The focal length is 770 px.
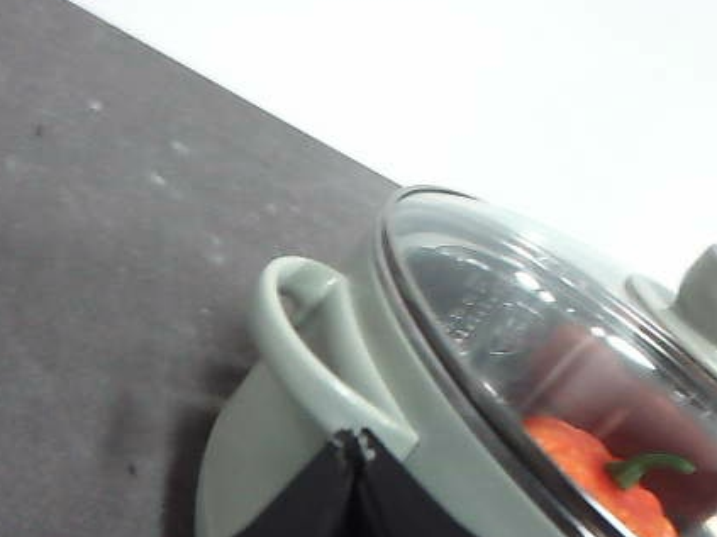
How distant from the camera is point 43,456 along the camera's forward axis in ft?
0.929

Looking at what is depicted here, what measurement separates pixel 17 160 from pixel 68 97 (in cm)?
12.1

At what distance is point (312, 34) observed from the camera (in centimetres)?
75.9

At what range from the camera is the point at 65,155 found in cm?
47.5

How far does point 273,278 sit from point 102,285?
0.664ft

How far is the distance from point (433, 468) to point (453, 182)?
0.703 m

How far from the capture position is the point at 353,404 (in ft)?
0.624

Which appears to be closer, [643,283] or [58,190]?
[643,283]

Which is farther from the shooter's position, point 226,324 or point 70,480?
point 226,324

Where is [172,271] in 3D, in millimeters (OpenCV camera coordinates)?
(-106, 2, 436)

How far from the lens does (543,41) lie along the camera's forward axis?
797mm

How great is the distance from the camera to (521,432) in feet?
0.598

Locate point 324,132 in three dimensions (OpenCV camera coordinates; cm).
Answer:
(-3.6, -14.3, 81.9)

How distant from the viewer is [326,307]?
24.1 centimetres

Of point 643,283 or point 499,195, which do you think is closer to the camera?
point 643,283

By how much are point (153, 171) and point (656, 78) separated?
22.45 inches

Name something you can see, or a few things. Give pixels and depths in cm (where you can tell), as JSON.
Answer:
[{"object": "steamer", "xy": [309, 402], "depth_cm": 19.3}, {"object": "pumpkin", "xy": [604, 476], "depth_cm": 30.0}, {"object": "lid", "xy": [561, 351]}]

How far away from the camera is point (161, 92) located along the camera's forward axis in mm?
655
